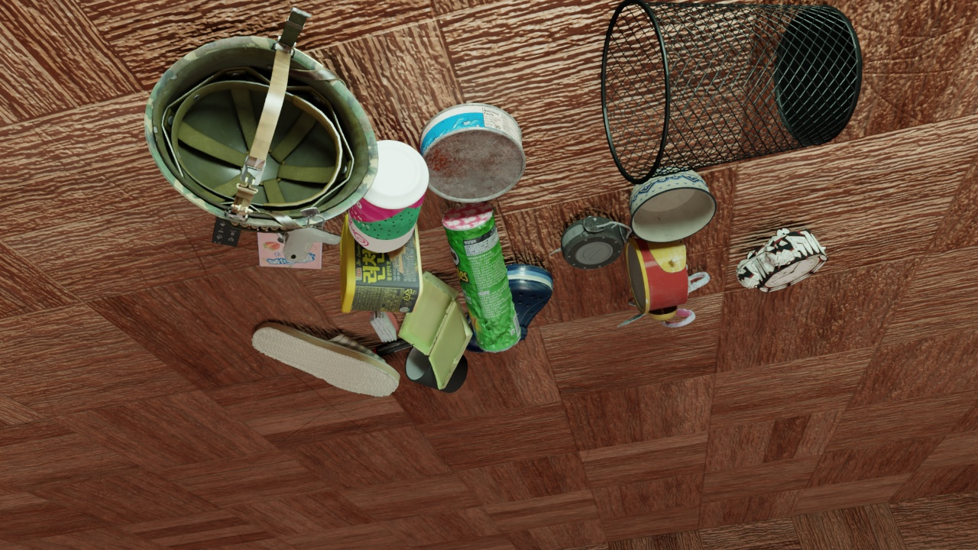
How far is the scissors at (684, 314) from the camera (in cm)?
115.6
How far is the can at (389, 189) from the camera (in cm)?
87.0
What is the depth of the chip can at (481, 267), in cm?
100.7
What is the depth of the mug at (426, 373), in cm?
129.5
